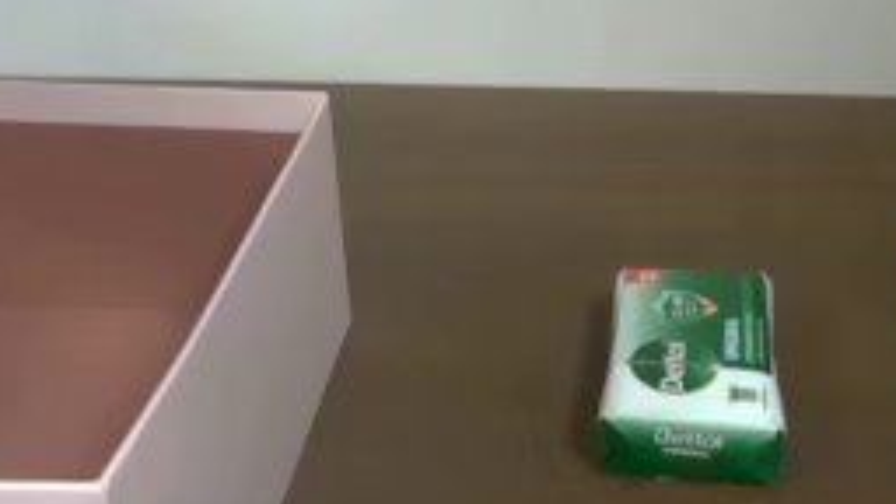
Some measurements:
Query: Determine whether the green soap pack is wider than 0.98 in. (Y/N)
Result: Y
